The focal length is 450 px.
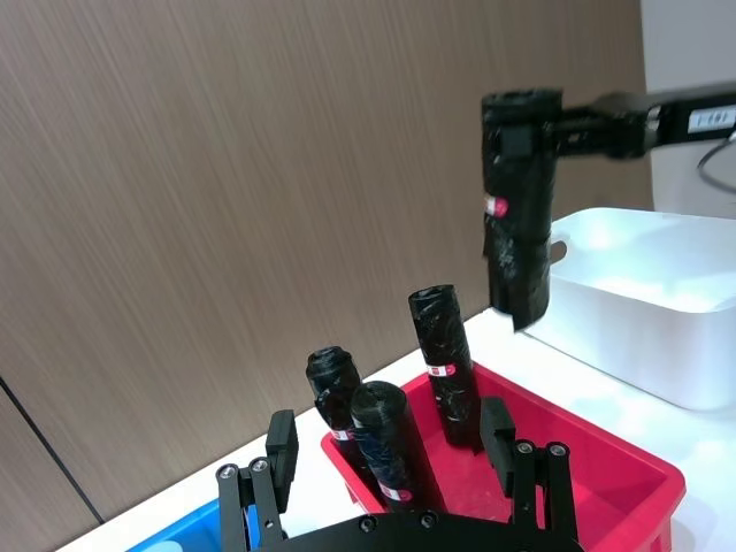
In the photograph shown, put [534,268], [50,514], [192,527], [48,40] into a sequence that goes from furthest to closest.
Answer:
[50,514], [48,40], [192,527], [534,268]

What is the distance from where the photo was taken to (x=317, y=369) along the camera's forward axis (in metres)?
0.377

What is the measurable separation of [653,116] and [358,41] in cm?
39.5

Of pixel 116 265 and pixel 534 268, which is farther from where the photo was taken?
pixel 116 265

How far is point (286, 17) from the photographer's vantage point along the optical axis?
1.656ft

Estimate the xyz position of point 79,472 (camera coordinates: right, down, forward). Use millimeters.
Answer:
(-319, 222, 494)

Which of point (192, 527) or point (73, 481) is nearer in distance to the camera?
point (192, 527)

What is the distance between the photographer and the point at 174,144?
1.571 feet

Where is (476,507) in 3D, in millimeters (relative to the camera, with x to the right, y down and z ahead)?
(92, 206, 391)

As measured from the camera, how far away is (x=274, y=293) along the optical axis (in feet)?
1.831

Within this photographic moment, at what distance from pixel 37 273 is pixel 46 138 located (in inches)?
5.17

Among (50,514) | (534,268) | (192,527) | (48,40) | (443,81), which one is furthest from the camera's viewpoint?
(443,81)

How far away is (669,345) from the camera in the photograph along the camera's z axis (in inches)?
15.59

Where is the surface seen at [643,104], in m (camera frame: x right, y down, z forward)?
(0.152, -0.092, 0.250)

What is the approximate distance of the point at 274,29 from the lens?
1.645 ft

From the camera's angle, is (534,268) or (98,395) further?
(98,395)

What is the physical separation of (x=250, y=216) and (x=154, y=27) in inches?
8.35

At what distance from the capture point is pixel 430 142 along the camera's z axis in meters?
0.618

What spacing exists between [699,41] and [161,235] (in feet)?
2.691

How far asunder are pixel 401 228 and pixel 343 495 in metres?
0.337

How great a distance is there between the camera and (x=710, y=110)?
0.790ft

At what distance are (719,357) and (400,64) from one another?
1.524ft

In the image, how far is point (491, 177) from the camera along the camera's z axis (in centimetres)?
29.4
